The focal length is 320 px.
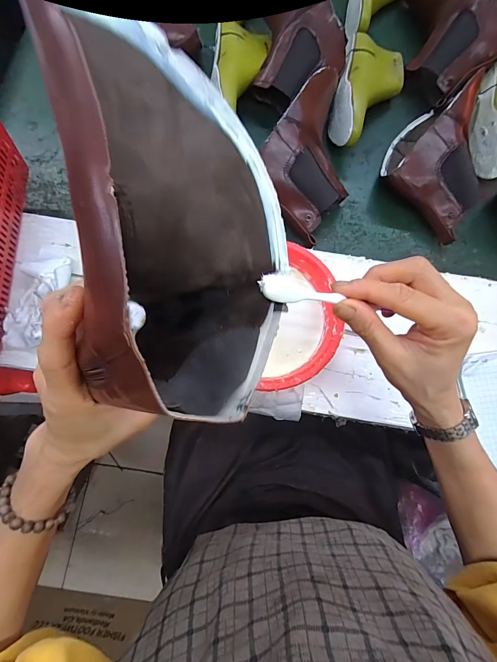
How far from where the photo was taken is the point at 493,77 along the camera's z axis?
22.06 inches

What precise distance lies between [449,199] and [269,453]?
19.30 inches

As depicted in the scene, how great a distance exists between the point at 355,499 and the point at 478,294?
0.357 metres

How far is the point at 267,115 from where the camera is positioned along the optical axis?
22.94 inches

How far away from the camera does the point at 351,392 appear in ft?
1.496

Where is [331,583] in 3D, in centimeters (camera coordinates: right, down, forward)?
(5.6, 17.0, 21.2)

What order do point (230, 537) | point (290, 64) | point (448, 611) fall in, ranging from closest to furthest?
point (448, 611) < point (230, 537) < point (290, 64)

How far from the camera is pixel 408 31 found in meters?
0.639

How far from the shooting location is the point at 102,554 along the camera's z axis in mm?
1083

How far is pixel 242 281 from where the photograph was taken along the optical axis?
0.765 ft

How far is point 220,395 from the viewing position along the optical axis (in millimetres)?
219

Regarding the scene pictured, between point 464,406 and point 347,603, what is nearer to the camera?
point 347,603

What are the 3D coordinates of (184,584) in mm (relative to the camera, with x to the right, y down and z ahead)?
(-49, 191, 237)

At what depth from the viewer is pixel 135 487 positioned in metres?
1.128

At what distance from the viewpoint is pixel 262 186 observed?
204 millimetres

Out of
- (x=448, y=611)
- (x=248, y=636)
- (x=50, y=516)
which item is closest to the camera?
(x=248, y=636)

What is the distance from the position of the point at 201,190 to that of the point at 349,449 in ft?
1.448

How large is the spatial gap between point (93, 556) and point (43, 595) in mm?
159

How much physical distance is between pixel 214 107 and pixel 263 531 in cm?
32.8

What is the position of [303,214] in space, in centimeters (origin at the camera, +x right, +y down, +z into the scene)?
(8.7, -18.4, 49.8)

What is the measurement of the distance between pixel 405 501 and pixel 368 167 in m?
0.626

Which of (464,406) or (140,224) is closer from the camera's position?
(140,224)

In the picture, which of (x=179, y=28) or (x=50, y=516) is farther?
(x=179, y=28)
